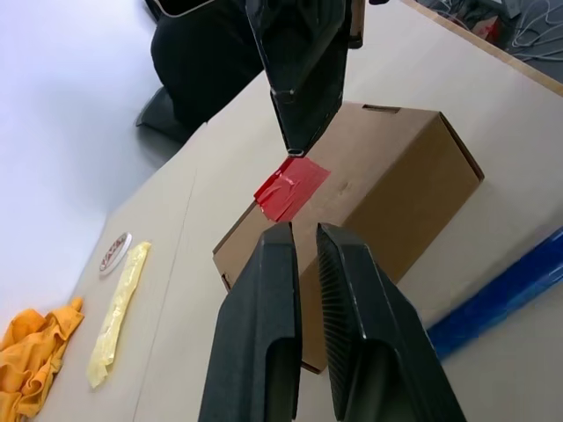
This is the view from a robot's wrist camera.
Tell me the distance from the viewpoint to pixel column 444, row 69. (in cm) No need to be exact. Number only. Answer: 31
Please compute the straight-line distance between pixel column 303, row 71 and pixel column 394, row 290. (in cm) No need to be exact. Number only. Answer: 8
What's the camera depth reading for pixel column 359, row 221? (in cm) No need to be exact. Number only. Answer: 18
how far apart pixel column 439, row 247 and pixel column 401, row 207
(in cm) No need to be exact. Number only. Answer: 4
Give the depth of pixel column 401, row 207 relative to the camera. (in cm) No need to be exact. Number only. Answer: 19
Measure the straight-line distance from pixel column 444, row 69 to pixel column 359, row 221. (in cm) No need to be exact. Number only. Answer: 22
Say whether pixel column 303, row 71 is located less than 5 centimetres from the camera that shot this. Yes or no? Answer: No
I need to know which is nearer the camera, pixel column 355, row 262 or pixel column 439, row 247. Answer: pixel column 355, row 262
